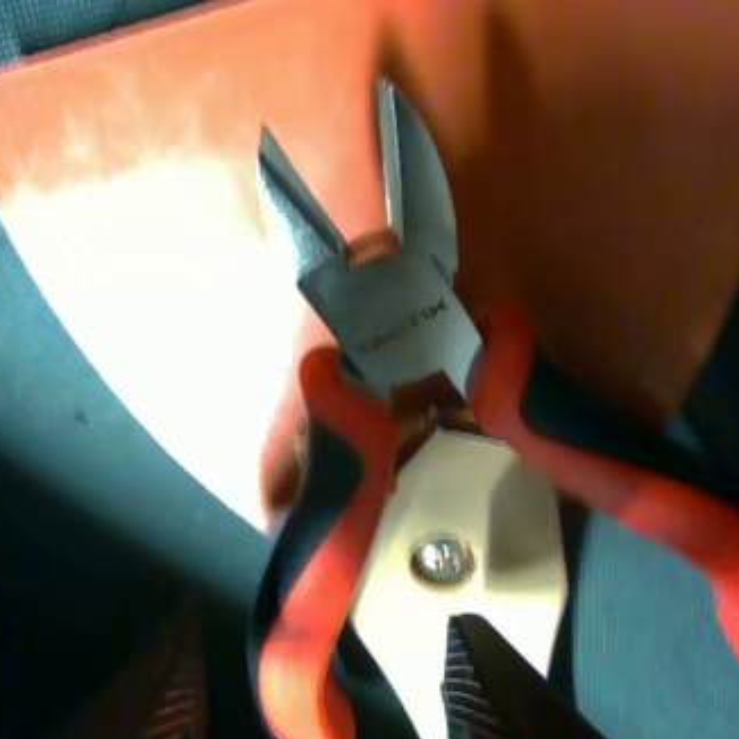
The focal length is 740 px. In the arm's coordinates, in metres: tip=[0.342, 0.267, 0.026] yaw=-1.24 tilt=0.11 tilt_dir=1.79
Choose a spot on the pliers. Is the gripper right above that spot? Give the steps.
Pliers: at (377, 284)
Spot straight below the gripper: (323, 653)
Offset right in the image ≈ 0.005 m
Offset up in the image ≈ 0.048 m
Image right, in the arm's axes = (cos(yaw), sin(yaw)) = (cos(-1.24), sin(-1.24)) = (0.325, -0.946)
Image up, in the arm's axes = (-sin(yaw), cos(yaw)) = (0.946, 0.325)
Move = offset right * image right + offset up * image up = 0.005 * (0.325, -0.946) + 0.048 * (0.946, 0.325) = (0.047, 0.011) m
Target = tip + move = (0.342, 0.267) + (0.047, 0.011) = (0.389, 0.278) m
Length of the move = sqrt(0.047^2 + 0.011^2) = 0.048 m
Lined up (within 0.02 m)? 0.048 >= 0.02, so no
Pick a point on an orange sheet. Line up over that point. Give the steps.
Orange sheet: at (604, 105)
Spot straight below the gripper: (323, 653)
Offset right in the image ≈ 0.029 m
Offset up in the image ≈ 0.068 m
Image right, in the arm's axes = (cos(yaw), sin(yaw)) = (cos(-1.24), sin(-1.24)) = (0.325, -0.946)
Image up, in the arm's axes = (-sin(yaw), cos(yaw)) = (0.946, 0.325)
Move = offset right * image right + offset up * image up = 0.029 * (0.325, -0.946) + 0.068 * (0.946, 0.325) = (0.074, -0.005) m
Target = tip + move = (0.342, 0.267) + (0.074, -0.005) = (0.416, 0.262) m
Length of the move = sqrt(0.074^2 + (-0.005)^2) = 0.074 m
Already lined up (within 0.02 m)? 0.074 >= 0.02, so no
